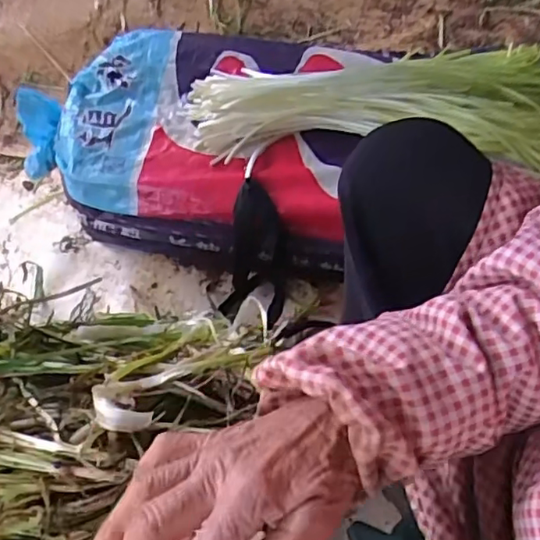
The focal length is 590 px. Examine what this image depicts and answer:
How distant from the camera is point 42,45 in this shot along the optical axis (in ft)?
4.043

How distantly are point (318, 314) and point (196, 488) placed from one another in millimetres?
562

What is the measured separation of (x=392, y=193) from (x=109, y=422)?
266 millimetres

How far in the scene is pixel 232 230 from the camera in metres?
0.779

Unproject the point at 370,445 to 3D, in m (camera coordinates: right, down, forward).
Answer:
(0.048, 0.084, 0.283)

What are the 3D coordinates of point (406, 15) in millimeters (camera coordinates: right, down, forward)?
(304, -566, 1312)

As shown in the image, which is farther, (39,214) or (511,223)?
(39,214)

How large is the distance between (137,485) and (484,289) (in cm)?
23.5

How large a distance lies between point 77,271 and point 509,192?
0.671 metres

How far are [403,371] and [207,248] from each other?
1.753 ft

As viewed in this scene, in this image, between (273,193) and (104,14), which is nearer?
(273,193)

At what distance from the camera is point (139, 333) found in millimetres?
535

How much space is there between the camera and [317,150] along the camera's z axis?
0.796 metres

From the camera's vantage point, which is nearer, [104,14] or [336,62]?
[336,62]

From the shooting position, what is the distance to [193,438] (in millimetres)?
329

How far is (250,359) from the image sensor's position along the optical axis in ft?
1.533

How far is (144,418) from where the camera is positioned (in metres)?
0.408

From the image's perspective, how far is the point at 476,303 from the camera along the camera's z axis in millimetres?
365

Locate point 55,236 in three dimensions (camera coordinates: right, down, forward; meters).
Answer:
(-0.331, -0.052, 0.935)

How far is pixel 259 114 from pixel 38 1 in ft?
2.515

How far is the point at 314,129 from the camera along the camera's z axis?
81.5 cm

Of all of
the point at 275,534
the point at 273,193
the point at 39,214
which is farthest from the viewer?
the point at 39,214

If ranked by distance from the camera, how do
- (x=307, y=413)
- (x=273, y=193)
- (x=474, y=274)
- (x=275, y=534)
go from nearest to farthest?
(x=275, y=534)
(x=307, y=413)
(x=474, y=274)
(x=273, y=193)
